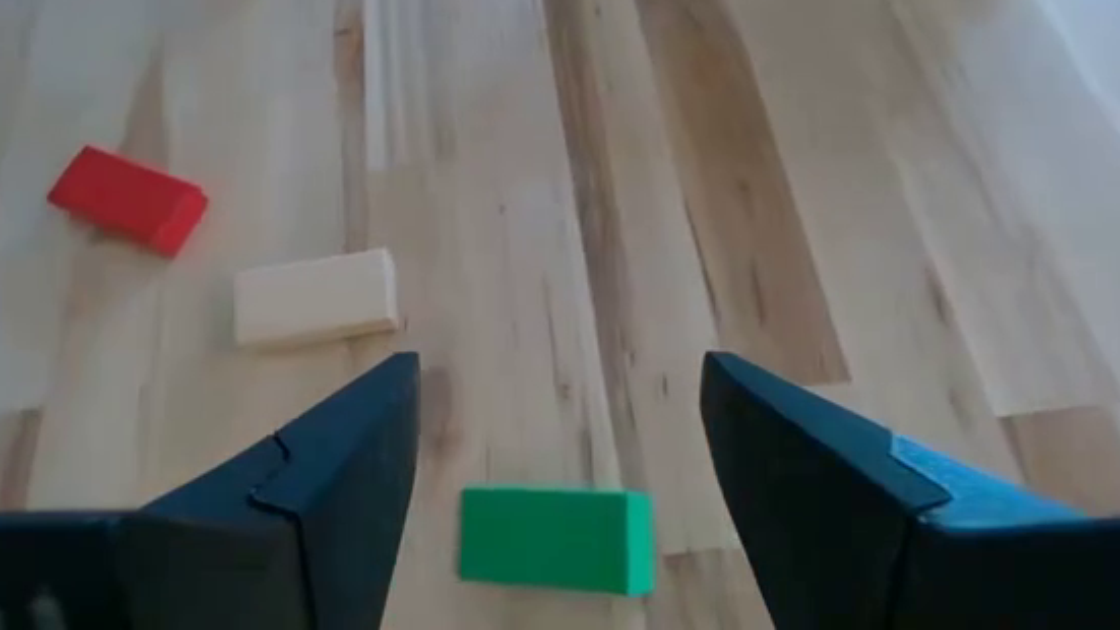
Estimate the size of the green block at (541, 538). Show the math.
True size ≈ 6.5 cm
Edge pixels: (460, 533), (653, 545)
Size in the image = √((653 − 460)² + (545 − 533)²) = 193 px
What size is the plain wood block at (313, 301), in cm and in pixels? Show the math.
True size ≈ 6.3 cm
Edge pixels: (234, 314), (395, 288)
Size in the image = √((395 − 234)² + (314 − 288)²) = 163 px
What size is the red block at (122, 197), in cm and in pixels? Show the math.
True size ≈ 6.6 cm
Edge pixels: (61, 173), (197, 227)
Size in the image = √((197 − 61)² + (227 − 173)²) = 146 px
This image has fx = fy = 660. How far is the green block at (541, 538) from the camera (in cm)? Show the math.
Distance = focal length × true size ÷ size in the image = 660 × 6.5 ÷ 193 = 22.2 cm
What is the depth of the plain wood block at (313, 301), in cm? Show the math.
Distance = focal length × true size ÷ size in the image = 660 × 6.3 ÷ 163 = 25.5 cm
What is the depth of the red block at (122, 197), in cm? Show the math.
Distance = focal length × true size ÷ size in the image = 660 × 6.6 ÷ 146 = 29.8 cm
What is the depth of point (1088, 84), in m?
0.278
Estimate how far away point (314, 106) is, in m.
0.309
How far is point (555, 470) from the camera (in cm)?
23.5
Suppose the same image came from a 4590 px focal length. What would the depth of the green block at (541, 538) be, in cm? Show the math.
Distance = focal length × true size ÷ size in the image = 4590 × 6.5 ÷ 193 = 154.6 cm
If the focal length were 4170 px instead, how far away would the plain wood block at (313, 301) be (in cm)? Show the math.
Distance = focal length × true size ÷ size in the image = 4170 × 6.3 ÷ 163 = 161.2 cm
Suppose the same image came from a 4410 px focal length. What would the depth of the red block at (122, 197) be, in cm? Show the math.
Distance = focal length × true size ÷ size in the image = 4410 × 6.6 ÷ 146 = 199.4 cm
